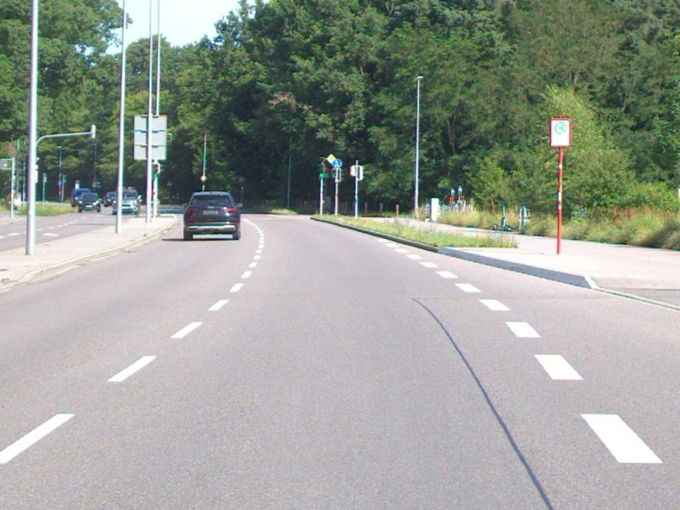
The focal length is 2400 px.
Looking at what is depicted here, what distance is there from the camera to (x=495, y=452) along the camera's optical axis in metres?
13.8

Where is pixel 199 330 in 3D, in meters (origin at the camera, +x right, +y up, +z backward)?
(-1.47, -0.78, -25.25)

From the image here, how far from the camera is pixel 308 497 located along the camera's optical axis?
11.8 m

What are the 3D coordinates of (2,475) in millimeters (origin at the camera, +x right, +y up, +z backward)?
(-1764, -1148, -12669)

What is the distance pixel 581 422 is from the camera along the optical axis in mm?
15433

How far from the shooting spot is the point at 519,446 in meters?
14.0

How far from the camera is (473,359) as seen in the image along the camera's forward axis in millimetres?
20822

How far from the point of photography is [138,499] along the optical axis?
38.8 feet

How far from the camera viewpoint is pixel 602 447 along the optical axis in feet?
46.0

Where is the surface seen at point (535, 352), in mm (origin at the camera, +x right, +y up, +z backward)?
(1764, -877, -21741)

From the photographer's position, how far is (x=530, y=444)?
14.1 metres

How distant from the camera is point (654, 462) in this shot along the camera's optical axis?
13239 mm
